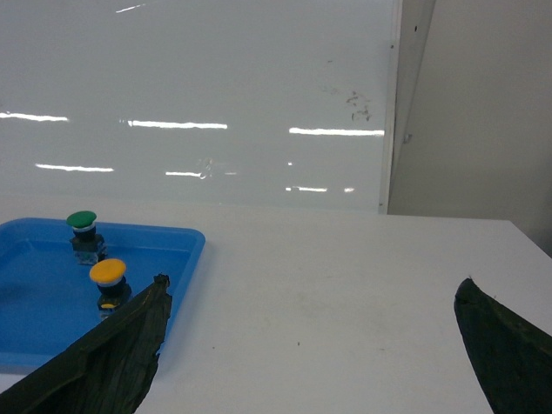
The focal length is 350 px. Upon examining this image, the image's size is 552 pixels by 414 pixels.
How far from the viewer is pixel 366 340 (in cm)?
42.6

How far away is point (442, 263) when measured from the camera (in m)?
0.57

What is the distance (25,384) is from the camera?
0.202ft

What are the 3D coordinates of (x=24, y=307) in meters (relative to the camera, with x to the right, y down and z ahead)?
(-0.321, 0.129, 0.439)

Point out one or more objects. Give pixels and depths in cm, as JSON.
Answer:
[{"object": "yellow button", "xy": [108, 278], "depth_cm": 38.5}]

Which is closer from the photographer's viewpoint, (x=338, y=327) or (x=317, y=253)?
(x=338, y=327)

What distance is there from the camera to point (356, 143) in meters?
0.70

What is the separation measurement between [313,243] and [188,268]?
224 millimetres

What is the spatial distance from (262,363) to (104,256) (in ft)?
0.97

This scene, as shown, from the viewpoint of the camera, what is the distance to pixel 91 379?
0.223 feet

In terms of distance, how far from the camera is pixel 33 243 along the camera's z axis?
1.818 ft

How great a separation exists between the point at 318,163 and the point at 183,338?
435 millimetres

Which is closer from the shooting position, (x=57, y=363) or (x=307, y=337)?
(x=57, y=363)

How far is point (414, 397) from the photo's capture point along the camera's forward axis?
0.36m

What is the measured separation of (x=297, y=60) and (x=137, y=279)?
0.50 m

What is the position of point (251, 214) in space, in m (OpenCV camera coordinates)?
(-0.050, 0.014, 0.676)

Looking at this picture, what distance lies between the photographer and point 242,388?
1.188ft

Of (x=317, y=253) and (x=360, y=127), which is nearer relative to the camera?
(x=317, y=253)
